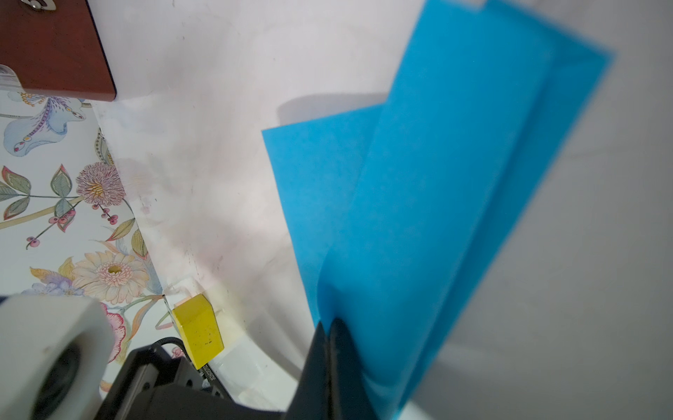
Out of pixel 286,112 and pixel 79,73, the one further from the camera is pixel 79,73.
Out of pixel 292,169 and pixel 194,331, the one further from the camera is pixel 194,331.
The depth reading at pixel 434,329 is 6.2 cm.
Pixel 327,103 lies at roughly 6.4 cm from the camera.
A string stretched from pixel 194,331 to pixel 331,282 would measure 22.6 cm.
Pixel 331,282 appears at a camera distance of 8.0 cm.
